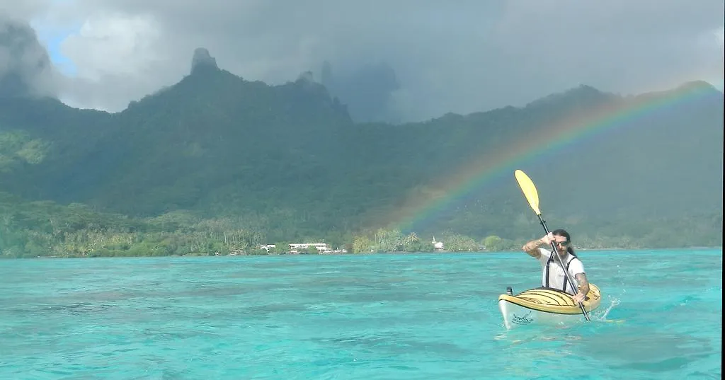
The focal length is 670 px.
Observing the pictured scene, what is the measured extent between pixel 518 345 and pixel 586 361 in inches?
70.9

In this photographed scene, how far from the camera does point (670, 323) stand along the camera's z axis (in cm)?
1619

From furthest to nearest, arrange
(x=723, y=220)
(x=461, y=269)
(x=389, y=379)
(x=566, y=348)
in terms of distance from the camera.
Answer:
1. (x=461, y=269)
2. (x=566, y=348)
3. (x=389, y=379)
4. (x=723, y=220)

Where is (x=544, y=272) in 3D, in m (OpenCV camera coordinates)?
(3.92, 1.79, 14.41)

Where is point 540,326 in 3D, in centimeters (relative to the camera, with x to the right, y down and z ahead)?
(375, 288, 1404)

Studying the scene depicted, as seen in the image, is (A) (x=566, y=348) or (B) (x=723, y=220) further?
(A) (x=566, y=348)

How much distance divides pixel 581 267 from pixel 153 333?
1005 centimetres

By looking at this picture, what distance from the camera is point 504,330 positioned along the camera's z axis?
14.9 meters

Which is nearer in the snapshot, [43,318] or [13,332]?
[13,332]

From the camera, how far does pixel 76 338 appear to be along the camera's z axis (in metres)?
15.4

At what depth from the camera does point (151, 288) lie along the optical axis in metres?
35.4

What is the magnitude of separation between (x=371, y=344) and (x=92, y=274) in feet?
157

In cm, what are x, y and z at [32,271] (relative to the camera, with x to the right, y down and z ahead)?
(-3331, 823, 6744)

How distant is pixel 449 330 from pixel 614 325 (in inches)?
147

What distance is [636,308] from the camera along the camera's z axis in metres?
19.6

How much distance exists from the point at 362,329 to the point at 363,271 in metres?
38.9

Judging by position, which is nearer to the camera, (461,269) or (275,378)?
(275,378)

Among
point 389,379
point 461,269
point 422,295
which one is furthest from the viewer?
point 461,269

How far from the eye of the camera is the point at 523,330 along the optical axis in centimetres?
1441

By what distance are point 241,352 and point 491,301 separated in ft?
37.5

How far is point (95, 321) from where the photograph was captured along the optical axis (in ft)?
61.9

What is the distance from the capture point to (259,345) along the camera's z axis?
14039 millimetres

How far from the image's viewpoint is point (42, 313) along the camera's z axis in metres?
21.3
